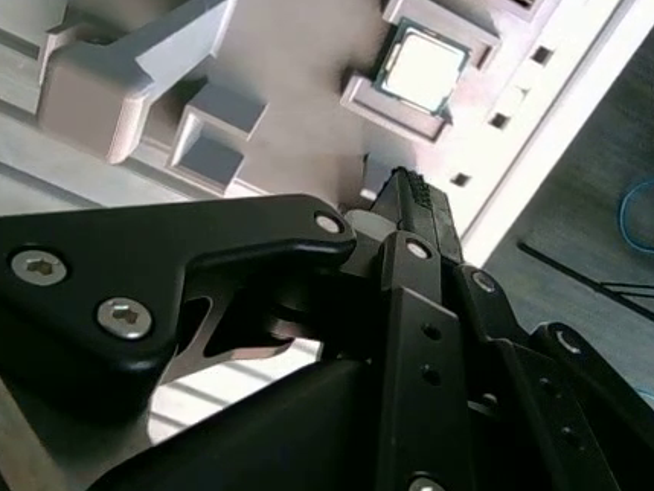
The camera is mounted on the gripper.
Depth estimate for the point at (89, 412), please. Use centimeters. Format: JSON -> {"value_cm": 8}
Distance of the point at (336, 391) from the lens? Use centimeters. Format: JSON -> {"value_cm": 8}
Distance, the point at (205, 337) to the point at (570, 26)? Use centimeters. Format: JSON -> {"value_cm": 27}
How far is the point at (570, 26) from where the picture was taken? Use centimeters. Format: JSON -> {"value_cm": 29}
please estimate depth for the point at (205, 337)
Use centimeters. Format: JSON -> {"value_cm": 10}
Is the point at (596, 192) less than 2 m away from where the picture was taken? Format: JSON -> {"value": true}
